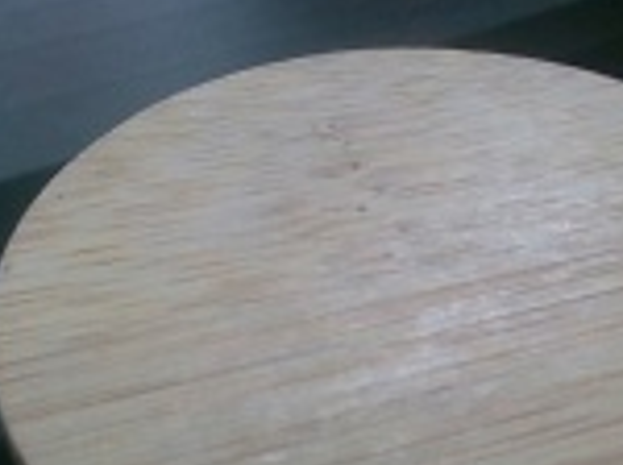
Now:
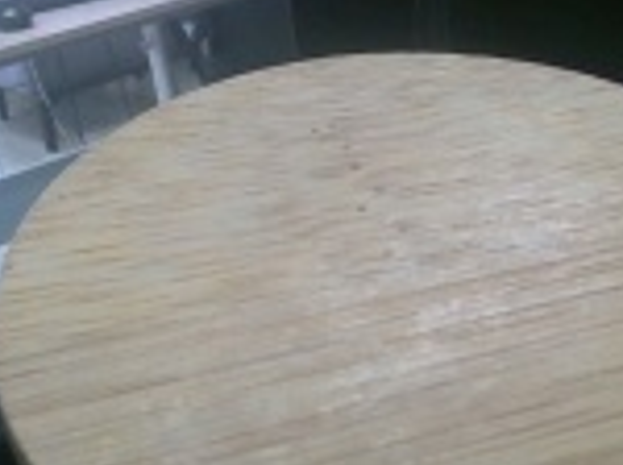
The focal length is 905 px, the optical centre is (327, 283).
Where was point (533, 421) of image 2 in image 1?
on the gripper
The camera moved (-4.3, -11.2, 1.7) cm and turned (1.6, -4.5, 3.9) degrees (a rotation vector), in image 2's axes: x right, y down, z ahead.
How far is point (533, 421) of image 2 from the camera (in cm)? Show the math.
In image 1: it moves with the camera, so can't triangulate
Depth ≈ 5.4 cm
